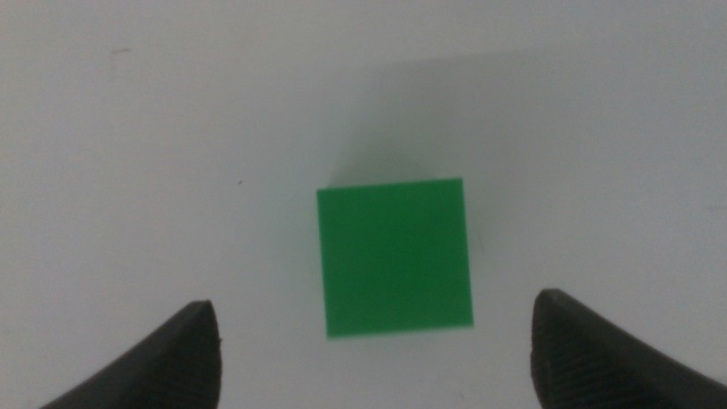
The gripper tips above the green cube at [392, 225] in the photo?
No.
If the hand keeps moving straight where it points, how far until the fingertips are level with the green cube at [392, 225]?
5.6 centimetres.
